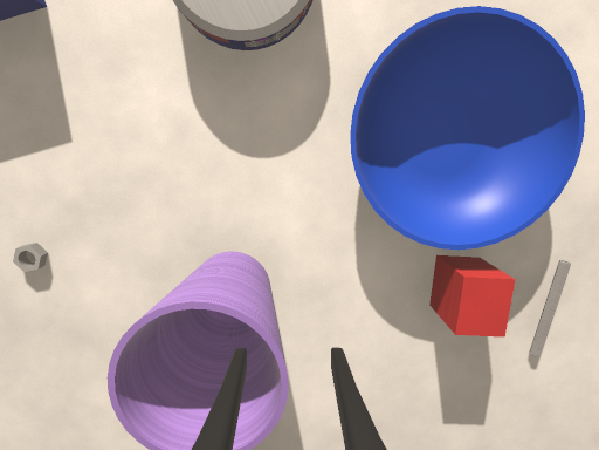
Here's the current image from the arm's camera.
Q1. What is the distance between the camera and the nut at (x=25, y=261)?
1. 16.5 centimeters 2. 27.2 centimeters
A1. 2

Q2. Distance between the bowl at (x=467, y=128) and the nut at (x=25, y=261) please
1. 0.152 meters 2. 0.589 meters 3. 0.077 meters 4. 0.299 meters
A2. 4

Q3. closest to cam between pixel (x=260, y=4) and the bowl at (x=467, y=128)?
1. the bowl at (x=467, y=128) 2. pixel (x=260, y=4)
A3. 2

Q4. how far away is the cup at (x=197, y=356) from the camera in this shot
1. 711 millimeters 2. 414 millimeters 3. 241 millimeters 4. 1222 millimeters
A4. 3

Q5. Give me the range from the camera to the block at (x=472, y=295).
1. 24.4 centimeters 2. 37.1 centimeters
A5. 1

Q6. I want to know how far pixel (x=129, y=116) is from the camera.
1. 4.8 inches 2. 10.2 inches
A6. 2

